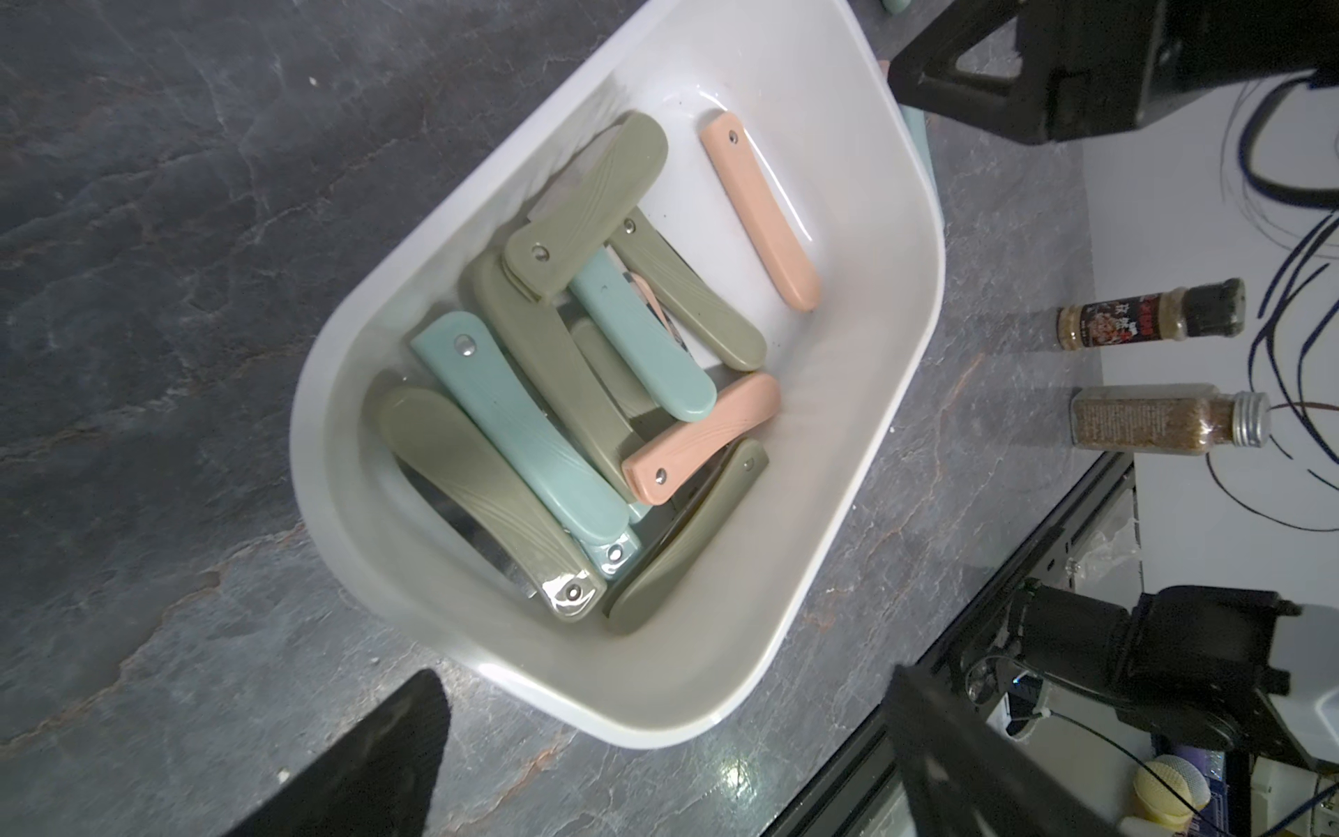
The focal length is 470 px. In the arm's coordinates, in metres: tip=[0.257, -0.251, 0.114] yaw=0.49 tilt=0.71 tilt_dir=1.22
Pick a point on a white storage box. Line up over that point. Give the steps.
White storage box: pixel (769, 59)
Spot straight below the gripper: (542, 577)
Error right in the picture ~ 0.099 m
Error up in the picture ~ 0.196 m
Picture right, in the arm's axes = (cos(yaw), sin(yaw)) = (cos(0.49), sin(0.49)) = (0.882, 0.471)
Picture up, in the arm's axes = (-sin(yaw), cos(yaw)) = (-0.471, 0.882)
Move = error right * picture right + error up * picture up = 0.099 * (0.882, 0.471) + 0.196 * (-0.471, 0.882) = (-0.005, 0.220) m
Goal = tip + move = (0.257, -0.251) + (-0.005, 0.220) = (0.252, -0.031) m
Distance to move = sqrt((-0.005)**2 + 0.220**2) = 0.220 m
Lined up to begin with (within 0.02 m)? 0.220 >= 0.02, so no
